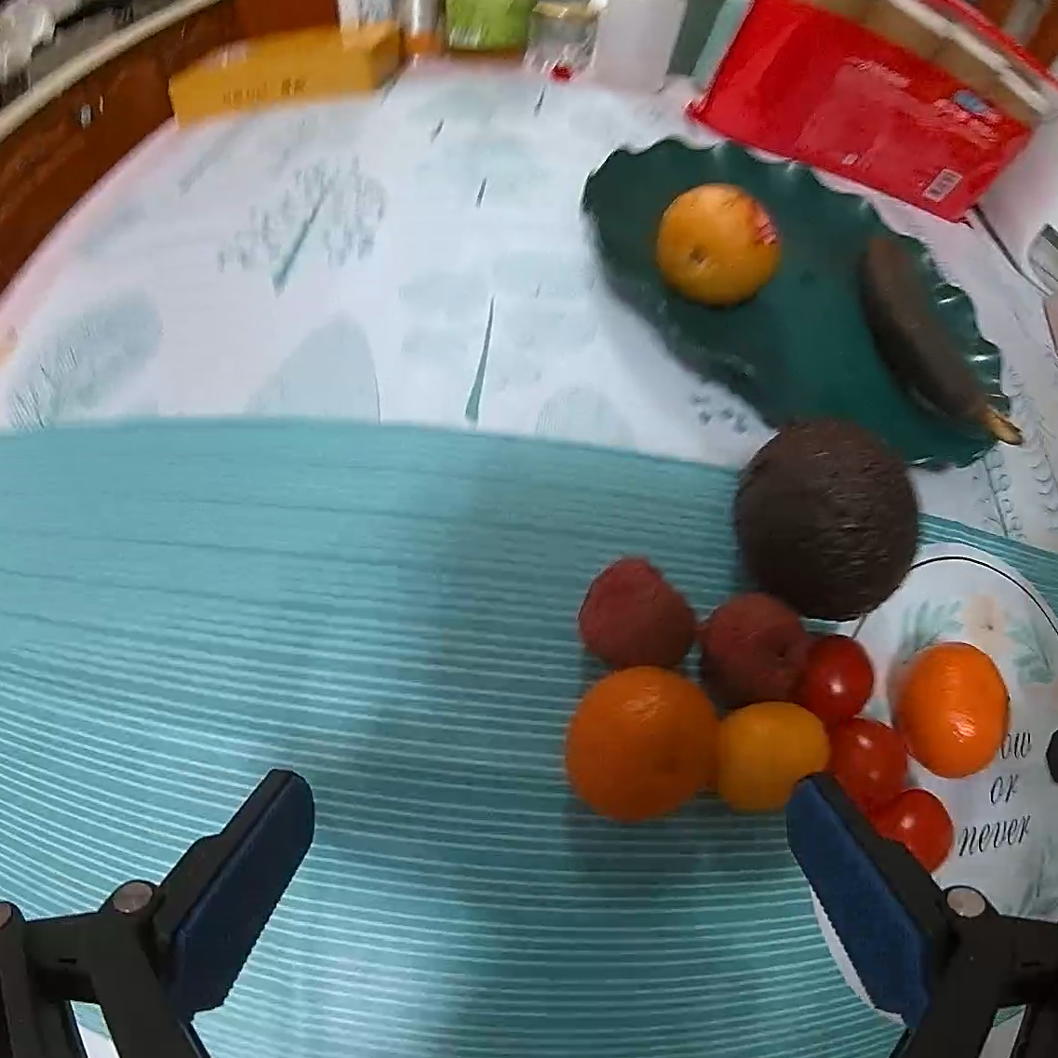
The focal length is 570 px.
[request] Could you estimate how far the dark green scalloped plate is from the camera (inches)? Roughly is fine. Format: JSON
[reply] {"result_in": 8}
[request] What is the distance between the camera and the big orange at (x=641, y=734) (inches)? Roughly is fine. Format: JSON
[reply] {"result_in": 5}
[request] How far would I have to move to get from the dark green scalloped plate at (x=796, y=352) to the big orange at (x=641, y=734) in a straight line (inches)? Roughly is fine. Format: JSON
[reply] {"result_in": 7}
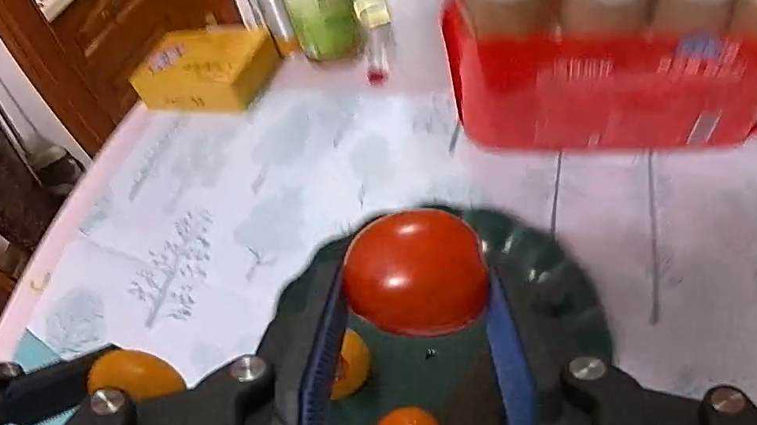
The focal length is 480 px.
[request] Could you estimate how far the dark green wavy plate is from the camera (inches)? Roughly is fine. Format: JSON
[reply] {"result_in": 12}
[request] What is the distance between the camera and the red tomato at (x=415, y=275) (inches)? Roughly is fine. Format: JSON
[reply] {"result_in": 4}
[request] How far would I have to move to get from the dark green wavy plate at (x=415, y=371) to the red tomato at (x=415, y=275) in a straight line (inches)? Roughly is fine. Format: JSON
[reply] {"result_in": 9}
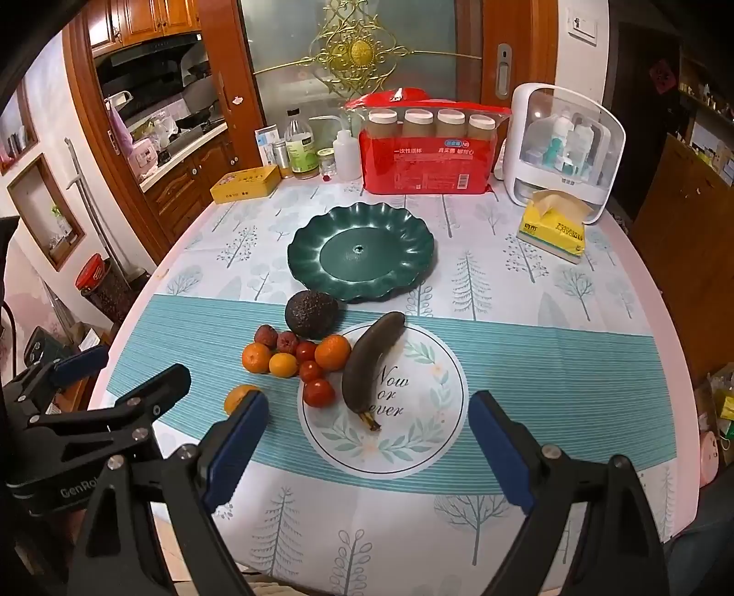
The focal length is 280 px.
[request] Could you estimate how far the yellow tissue box at (x=551, y=224) is from the camera (inches)? Roughly is fine. Format: JSON
[reply] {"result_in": 16}
[request] What is the distance between the camera and the bare green scalloped plate (inches)? Roughly is fine. Format: JSON
[reply] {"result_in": 18}
[request] How far would I have to move to get from the bare green scalloped plate at (x=363, y=251) to the avocado at (x=312, y=311) in a straight line (inches)? Roughly is fine. Format: JSON
[reply] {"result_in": 7}
